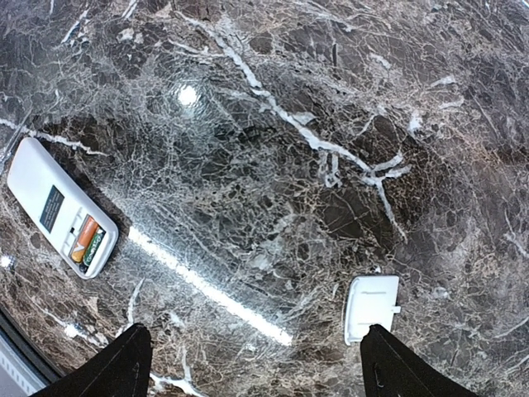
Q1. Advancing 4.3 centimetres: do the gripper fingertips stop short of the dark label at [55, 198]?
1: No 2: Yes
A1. 2

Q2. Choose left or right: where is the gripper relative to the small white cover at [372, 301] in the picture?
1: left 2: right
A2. 1

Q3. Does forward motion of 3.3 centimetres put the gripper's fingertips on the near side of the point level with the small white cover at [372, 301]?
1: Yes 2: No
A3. 1

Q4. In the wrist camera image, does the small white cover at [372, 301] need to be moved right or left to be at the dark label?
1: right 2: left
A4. 2

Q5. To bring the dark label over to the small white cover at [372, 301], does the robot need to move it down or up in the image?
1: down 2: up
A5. 1

